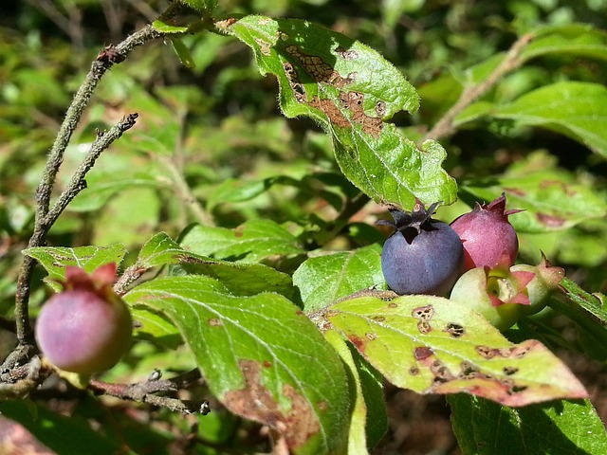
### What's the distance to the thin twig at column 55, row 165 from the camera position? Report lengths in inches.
4 in

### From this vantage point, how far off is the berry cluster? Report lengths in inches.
4 in

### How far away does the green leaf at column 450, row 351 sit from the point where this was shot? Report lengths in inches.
4 in

